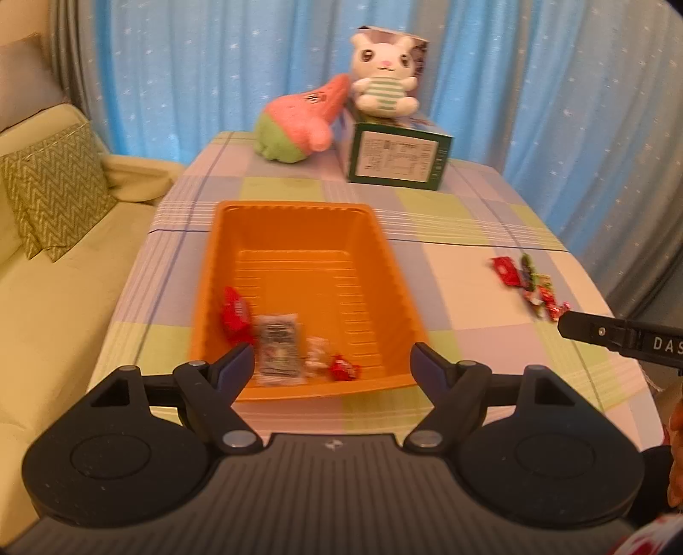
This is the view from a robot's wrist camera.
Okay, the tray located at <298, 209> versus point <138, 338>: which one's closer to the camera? point <138, 338>
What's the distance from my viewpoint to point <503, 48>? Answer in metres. 0.63 m
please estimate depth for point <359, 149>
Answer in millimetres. 571 mm
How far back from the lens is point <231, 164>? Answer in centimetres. 62 cm
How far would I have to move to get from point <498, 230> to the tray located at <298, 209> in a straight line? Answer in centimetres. 41 cm
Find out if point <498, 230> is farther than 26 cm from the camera yes
